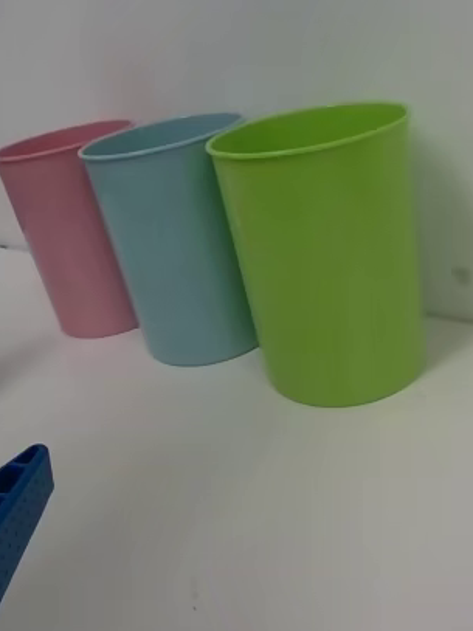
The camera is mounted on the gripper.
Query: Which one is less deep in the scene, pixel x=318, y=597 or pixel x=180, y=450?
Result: pixel x=318, y=597
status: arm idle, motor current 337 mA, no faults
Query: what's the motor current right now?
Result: 337 mA
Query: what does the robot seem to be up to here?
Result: it might be getting ready to pick up or sort the cups, but nothing is being held in view.
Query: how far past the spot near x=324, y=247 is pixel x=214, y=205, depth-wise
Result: around 9.7 centimetres
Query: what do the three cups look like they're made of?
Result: they look like they're made of plastic.
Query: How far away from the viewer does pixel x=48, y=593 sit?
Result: around 41.2 centimetres
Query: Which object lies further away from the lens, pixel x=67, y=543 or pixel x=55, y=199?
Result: pixel x=55, y=199
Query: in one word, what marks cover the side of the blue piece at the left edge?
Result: dots
